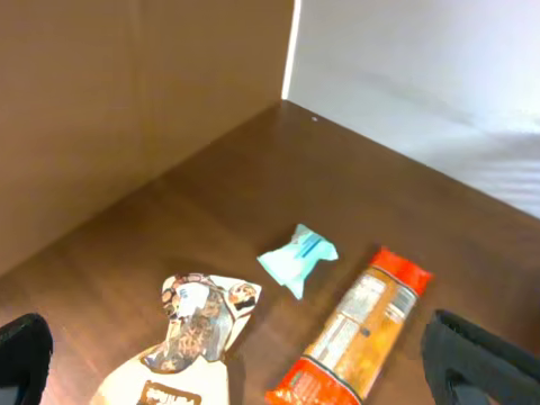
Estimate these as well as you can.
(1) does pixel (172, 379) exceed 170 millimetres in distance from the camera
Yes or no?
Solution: yes
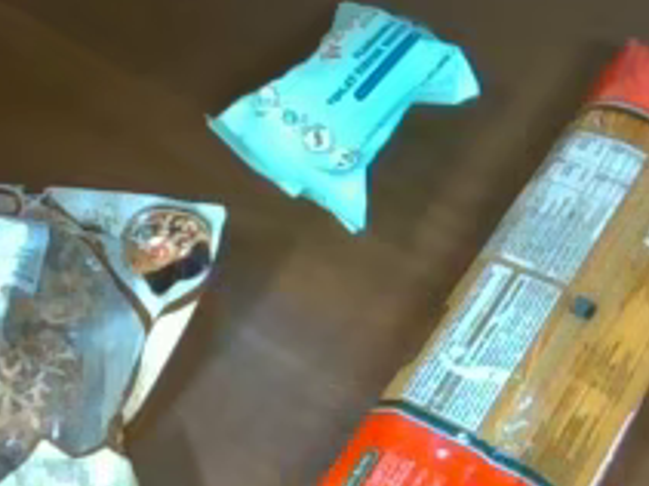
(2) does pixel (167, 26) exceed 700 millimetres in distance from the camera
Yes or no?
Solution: no
